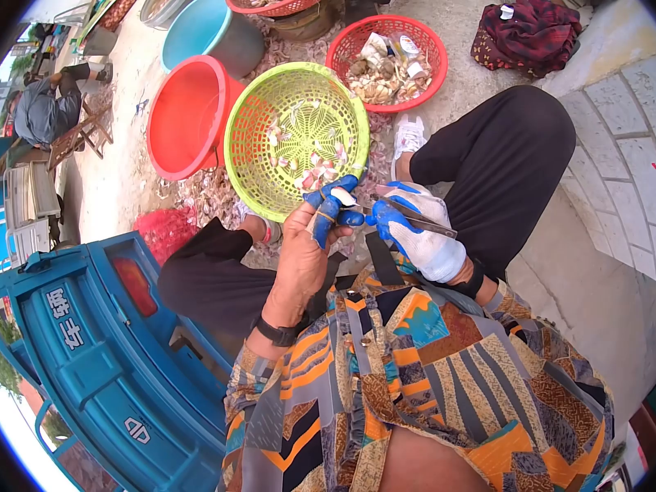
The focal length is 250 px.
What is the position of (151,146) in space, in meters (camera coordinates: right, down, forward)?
(-0.602, -0.333, 0.656)

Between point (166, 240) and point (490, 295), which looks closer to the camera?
point (490, 295)

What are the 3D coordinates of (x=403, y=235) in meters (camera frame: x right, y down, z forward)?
(0.081, -0.011, 0.262)

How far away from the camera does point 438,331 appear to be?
232mm

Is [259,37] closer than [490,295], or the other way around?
[490,295]

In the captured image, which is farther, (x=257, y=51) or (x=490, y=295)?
(x=257, y=51)

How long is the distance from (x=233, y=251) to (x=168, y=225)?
544 millimetres

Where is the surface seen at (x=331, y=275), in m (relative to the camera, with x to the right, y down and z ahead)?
(0.007, 0.054, 0.464)

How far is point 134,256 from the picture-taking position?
0.647m

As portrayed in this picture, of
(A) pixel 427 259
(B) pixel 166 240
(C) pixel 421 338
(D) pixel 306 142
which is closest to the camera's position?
(C) pixel 421 338

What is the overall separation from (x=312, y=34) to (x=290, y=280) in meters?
0.887

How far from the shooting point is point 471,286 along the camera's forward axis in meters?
0.280

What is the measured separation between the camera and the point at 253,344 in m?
0.348

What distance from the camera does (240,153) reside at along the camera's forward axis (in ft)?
1.864

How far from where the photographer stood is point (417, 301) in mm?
275

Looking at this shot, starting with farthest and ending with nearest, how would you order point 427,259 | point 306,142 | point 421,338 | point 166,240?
point 166,240 > point 306,142 > point 427,259 > point 421,338

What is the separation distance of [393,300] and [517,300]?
0.192 m

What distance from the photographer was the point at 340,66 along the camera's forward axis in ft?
2.118

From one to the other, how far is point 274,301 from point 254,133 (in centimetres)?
45.9

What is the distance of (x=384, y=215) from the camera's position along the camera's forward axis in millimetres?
259

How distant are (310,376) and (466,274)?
22.4 centimetres

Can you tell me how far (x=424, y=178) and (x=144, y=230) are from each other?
121.2cm

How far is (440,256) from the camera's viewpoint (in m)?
0.273
